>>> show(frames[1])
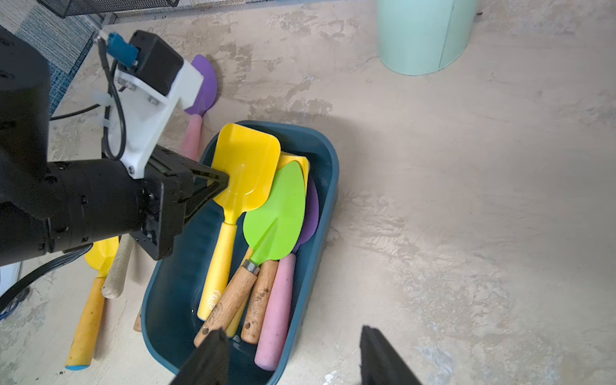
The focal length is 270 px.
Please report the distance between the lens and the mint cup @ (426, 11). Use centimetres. 28.6
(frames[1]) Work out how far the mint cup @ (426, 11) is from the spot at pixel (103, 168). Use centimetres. 32.5
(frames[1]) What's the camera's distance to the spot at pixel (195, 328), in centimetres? 30.6
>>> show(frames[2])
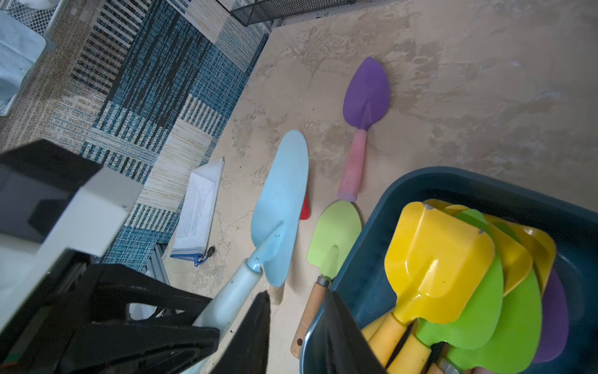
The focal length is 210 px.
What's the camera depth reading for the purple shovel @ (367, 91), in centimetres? 33.0
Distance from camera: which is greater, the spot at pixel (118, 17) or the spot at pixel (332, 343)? spot at pixel (118, 17)
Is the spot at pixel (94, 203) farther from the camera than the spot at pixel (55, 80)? No
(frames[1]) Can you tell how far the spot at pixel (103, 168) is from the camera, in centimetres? 17.7
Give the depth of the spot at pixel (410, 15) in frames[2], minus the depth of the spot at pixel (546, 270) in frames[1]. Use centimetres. 8.5
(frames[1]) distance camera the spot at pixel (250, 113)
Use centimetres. 40.4
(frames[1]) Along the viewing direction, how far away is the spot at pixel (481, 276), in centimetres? 25.9
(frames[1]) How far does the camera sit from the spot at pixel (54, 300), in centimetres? 38.9
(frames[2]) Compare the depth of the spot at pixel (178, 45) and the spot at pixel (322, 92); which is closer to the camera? spot at pixel (322, 92)
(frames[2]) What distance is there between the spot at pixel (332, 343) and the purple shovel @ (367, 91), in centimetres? 33.4
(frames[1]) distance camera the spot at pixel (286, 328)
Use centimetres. 25.8
